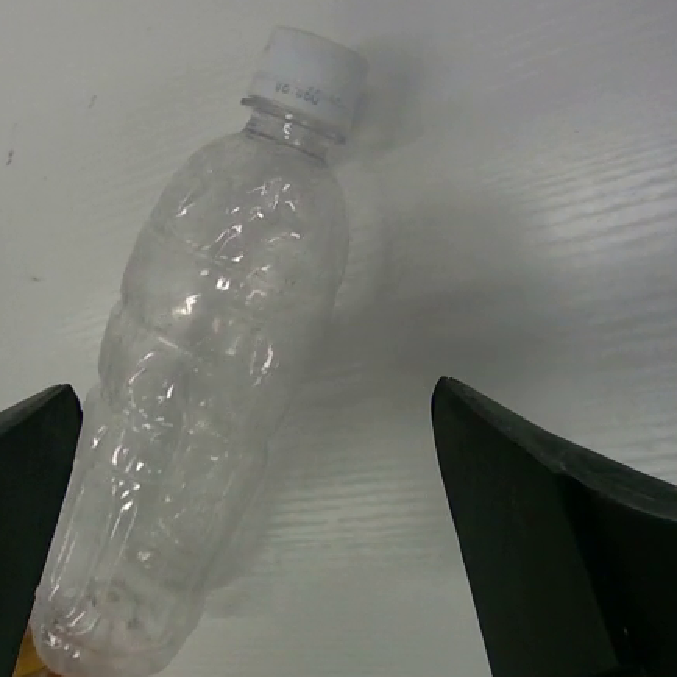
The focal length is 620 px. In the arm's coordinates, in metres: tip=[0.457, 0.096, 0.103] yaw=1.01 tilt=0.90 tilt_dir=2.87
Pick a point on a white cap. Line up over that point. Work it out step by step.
White cap: pixel (292, 67)
Going straight down, the gripper lands at: (335, 365)
Offset right in the picture ≈ 0.004 m
Offset up in the picture ≈ 0.086 m
Picture right, in the arm's axes = (cos(yaw), sin(yaw)) = (cos(1.01), sin(1.01)) = (0.532, 0.847)
Picture up, in the arm's axes = (-sin(yaw), cos(yaw)) = (-0.847, 0.532)
Move = offset right × picture right + offset up × picture up = 0.004 × (0.532, 0.847) + 0.086 × (-0.847, 0.532) = (-0.071, 0.049) m
Target = tip + move = (0.457, 0.096) + (-0.071, 0.049) = (0.386, 0.145) m
Length of the move = √((-0.071)² + 0.049²) = 0.086 m
Lined up before moving (within 0.02 m)? 0.086 ≥ 0.02, so no
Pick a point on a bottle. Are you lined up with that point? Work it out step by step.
Bottle: pixel (233, 275)
Going straight down, the gripper lands at: (335, 365)
Offset right in the picture ≈ -0.018 m
Offset up in the picture ≈ 0.031 m
Picture right, in the arm's axes = (cos(yaw), sin(yaw)) = (cos(1.01), sin(1.01)) = (0.532, 0.847)
Picture up, in the arm's axes = (-sin(yaw), cos(yaw)) = (-0.847, 0.532)
Move = offset right × picture right + offset up × picture up = -0.018 × (0.532, 0.847) + 0.031 × (-0.847, 0.532) = (-0.036, 0.001) m
Target = tip + move = (0.457, 0.096) + (-0.036, 0.001) = (0.421, 0.097) m
Length of the move = √((-0.036)² + 0.001²) = 0.036 m
Lined up (within 0.02 m)? 0.036 ≥ 0.02, so no
